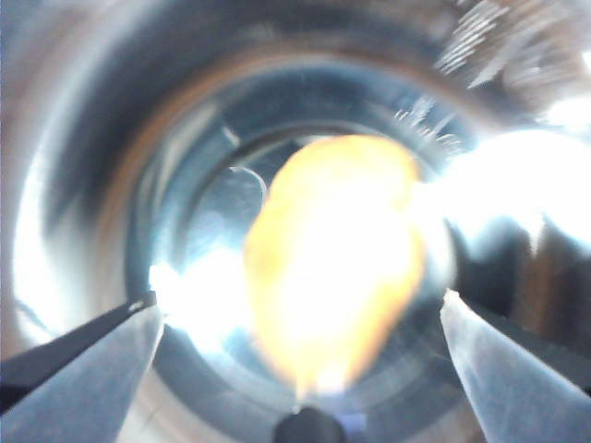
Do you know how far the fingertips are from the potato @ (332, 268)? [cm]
Around 1.5 cm.

